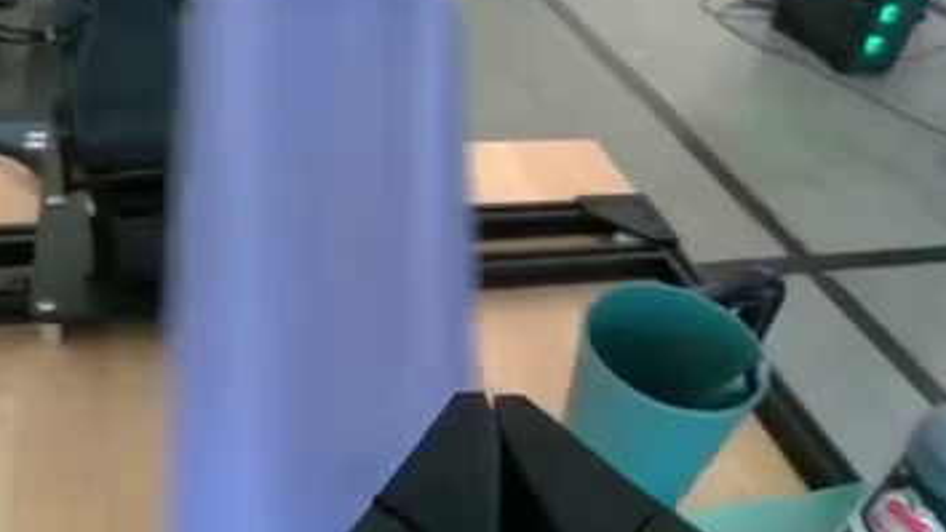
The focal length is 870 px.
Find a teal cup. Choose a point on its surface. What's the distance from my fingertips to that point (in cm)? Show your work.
Where the fingertips would meet: at (500, 432), depth ~ 10.9 cm
Teal cup: at (672, 370), depth ~ 43.3 cm
Forward = object depth - fingertip depth = 43.3 - 10.9 = 32.4 cm
Right of the fingertips ~ 11.8 cm
Down from the fingertips ~ 2.4 cm
Total distance = sqrt(forward**2 + right**2 + down**2) = sqrt(32.4**2 + 11.8**2 + 2.4**2) = 34.6 cm
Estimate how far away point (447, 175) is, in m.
0.14
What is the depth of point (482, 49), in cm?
295.6
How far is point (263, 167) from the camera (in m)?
0.13
